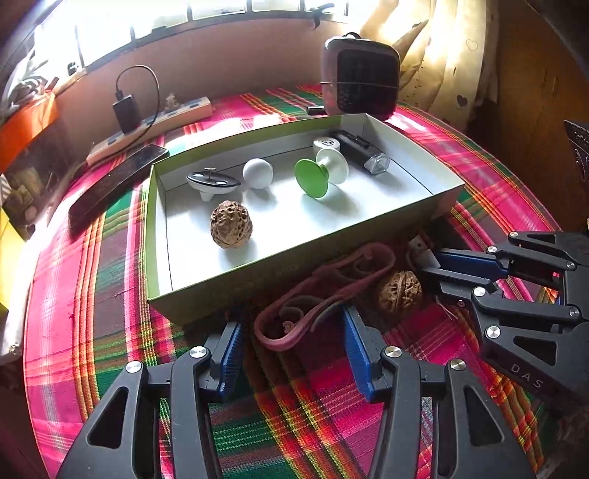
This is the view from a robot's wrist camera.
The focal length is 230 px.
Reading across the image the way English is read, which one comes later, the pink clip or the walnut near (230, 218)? the pink clip
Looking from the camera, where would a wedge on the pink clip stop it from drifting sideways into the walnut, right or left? left
